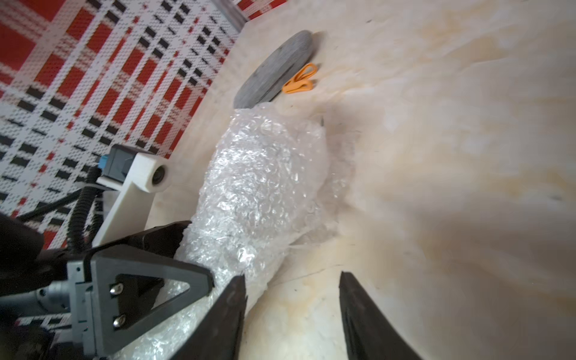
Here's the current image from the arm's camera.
What distance separates the point at 220,23 from the point at 178,346?
Options: 146.9 cm | 75.7 cm
75.7 cm
What distance separates the point at 424,322 from the point at 351,15?
Options: 34.9 cm | 22.0 cm
34.9 cm
What distance separates the point at 82,37 from the point at 356,16?
Options: 31.8 cm | 16.9 cm | 59.8 cm | 112.4 cm
59.8 cm
What distance separates the point at 82,37 from the camera?
Options: 45.7 cm | 15.2 cm | 26.4 cm
45.7 cm
